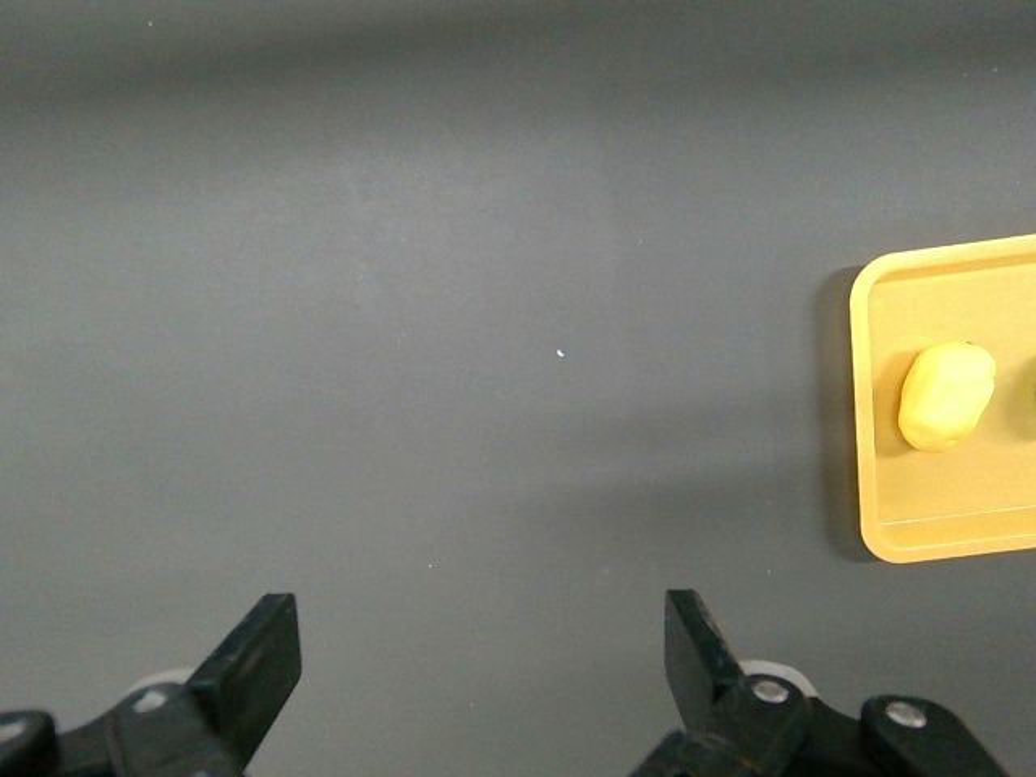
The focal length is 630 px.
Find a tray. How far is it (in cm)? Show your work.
Location: (962, 501)
Edges: (942, 248), (942, 557)
Span in the image = 557 - 248 = 309 px
True span: about 25.9 cm
Depth = focal length * true span / span in the image = 630 * 25.9 / 309 = 52.8 cm
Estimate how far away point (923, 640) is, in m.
0.575
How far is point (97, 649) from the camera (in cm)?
59.1
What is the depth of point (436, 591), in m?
0.576
